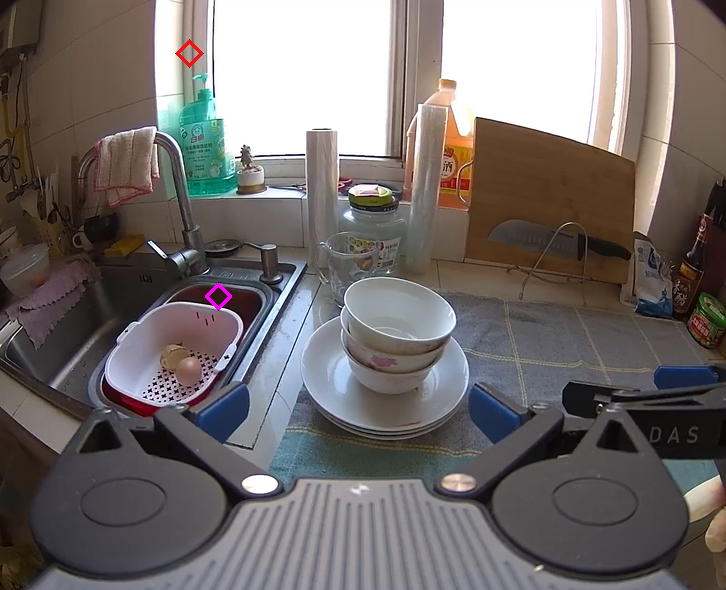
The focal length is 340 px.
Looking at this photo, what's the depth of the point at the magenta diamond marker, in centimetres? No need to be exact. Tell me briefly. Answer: I'd estimate 56 centimeters.
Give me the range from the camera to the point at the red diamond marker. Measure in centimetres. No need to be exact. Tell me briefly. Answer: 56 centimeters.
